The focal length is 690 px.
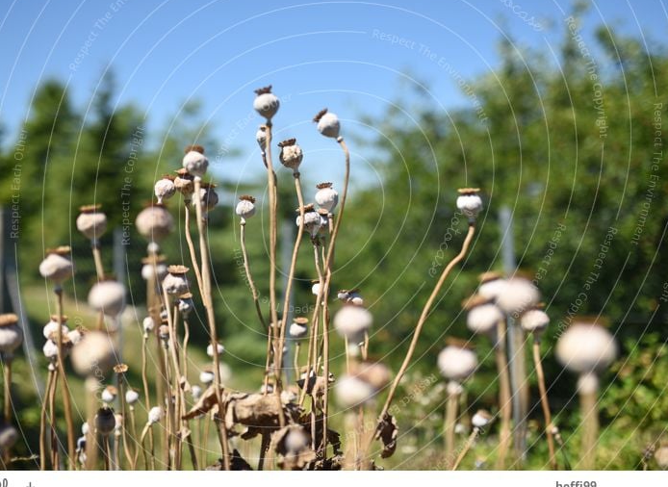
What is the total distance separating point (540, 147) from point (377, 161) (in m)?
0.99

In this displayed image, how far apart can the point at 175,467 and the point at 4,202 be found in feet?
11.0

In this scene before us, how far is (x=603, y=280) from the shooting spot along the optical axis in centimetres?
318

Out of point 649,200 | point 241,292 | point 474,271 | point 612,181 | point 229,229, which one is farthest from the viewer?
point 229,229

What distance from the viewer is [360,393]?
0.75 metres

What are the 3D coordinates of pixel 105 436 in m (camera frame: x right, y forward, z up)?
(-0.27, 0.80, -0.22)

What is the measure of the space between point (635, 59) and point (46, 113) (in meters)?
7.21

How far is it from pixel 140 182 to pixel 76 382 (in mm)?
2972

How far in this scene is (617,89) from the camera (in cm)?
329

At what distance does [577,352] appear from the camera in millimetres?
632

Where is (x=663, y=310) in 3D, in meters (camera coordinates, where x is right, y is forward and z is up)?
(1.41, 2.99, -0.29)

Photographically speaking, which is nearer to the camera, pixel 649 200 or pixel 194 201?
pixel 194 201

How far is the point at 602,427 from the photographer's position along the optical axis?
253 centimetres

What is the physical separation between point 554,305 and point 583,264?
0.80 feet

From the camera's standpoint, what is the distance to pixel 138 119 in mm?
6371

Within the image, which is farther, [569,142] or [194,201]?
[569,142]

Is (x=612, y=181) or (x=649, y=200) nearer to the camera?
(x=649, y=200)

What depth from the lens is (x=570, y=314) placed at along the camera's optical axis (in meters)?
3.03

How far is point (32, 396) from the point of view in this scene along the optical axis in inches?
113

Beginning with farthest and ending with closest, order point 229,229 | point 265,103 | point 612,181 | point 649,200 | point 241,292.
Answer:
point 229,229, point 241,292, point 612,181, point 649,200, point 265,103

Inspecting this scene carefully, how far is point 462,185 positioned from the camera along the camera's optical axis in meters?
3.93

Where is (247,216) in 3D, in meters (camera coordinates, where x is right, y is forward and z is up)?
(-0.09, 0.70, 0.03)

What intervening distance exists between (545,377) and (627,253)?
67 centimetres
